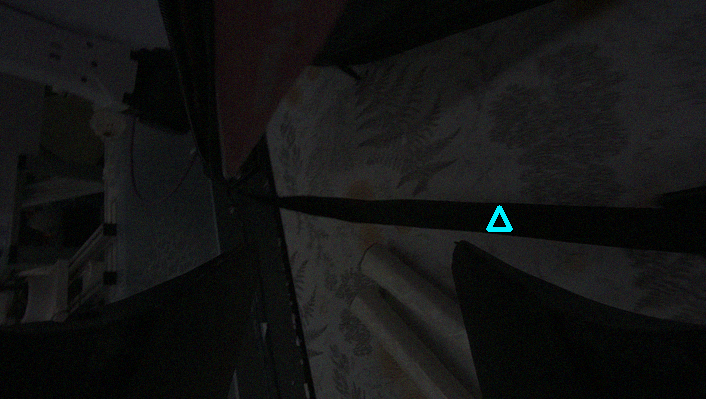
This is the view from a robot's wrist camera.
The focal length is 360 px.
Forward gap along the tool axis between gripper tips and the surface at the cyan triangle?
8.3 cm along the approach axis.

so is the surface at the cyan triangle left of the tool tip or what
No.

